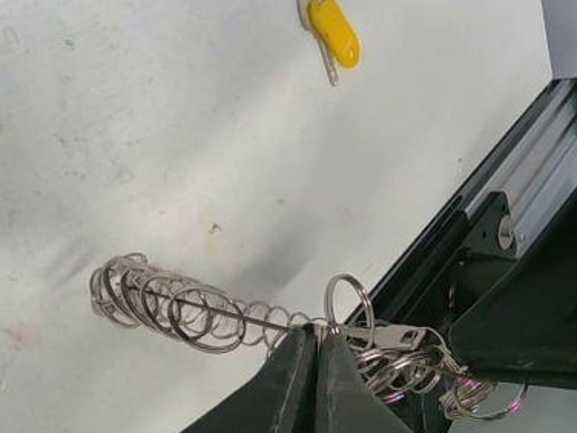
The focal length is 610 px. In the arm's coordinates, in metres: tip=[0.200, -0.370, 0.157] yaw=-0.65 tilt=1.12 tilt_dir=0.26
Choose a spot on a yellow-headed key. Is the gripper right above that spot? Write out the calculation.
Yellow-headed key: pixel (327, 19)
Where the gripper would land: (52, 295)
Offset right in the picture ≈ 0.150 m
Offset up in the picture ≈ 0.139 m
Picture right, in the arm's axes = (cos(yaw), sin(yaw)) = (cos(-0.65), sin(-0.65)) = (0.796, -0.605)
Picture up, in the arm's axes = (-sin(yaw), cos(yaw)) = (0.605, 0.796)
Move = offset right · picture right + offset up · picture up = 0.150 · (0.796, -0.605) + 0.139 · (0.605, 0.796) = (0.203, 0.020) m
New position = tip + move = (0.200, -0.370) + (0.203, 0.020) = (0.403, -0.350) m
Length of the move = √(0.203² + 0.020²) = 0.204 m
Lined up (within 0.02 m)? 0.204 ≥ 0.02, so no
